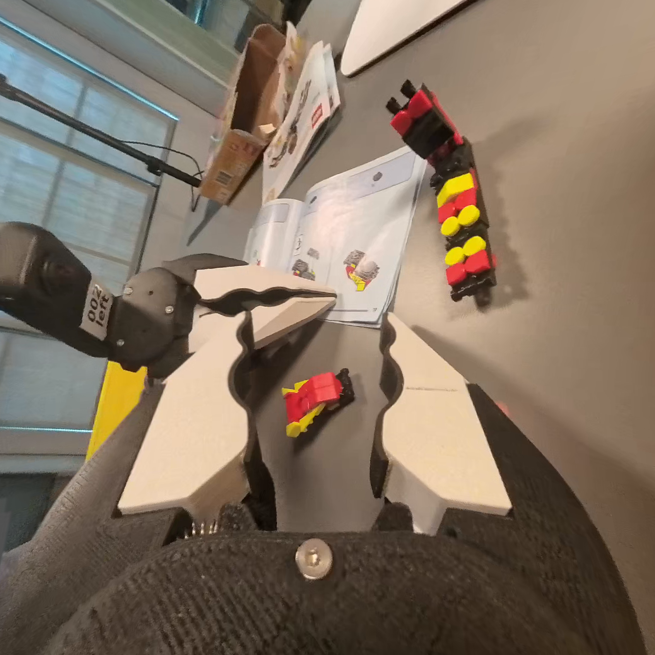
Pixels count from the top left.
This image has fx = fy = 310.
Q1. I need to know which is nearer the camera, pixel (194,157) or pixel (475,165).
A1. pixel (475,165)

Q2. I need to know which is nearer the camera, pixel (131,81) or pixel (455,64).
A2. pixel (455,64)

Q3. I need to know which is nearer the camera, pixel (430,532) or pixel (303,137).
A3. pixel (430,532)

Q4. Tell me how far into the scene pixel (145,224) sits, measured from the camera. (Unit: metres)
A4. approx. 2.818 m

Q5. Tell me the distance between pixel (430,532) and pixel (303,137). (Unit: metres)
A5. approx. 0.322 m

